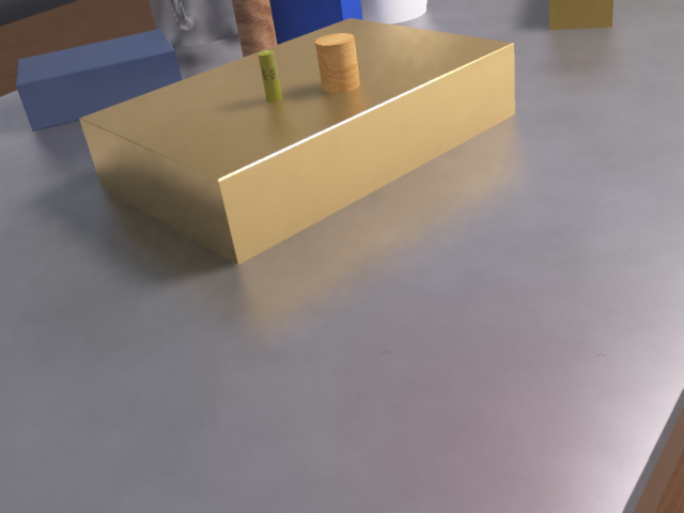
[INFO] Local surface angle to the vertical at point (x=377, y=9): 7 deg
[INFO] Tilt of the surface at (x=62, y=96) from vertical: 0 deg
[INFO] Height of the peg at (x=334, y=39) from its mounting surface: 2.5cm
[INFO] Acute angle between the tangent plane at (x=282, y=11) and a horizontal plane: 90 deg
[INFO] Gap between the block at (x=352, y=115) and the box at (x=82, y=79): 9.0cm
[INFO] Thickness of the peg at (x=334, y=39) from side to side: 2.0cm
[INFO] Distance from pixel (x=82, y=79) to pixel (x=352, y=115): 24.9cm
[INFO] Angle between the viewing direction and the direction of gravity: 59 deg
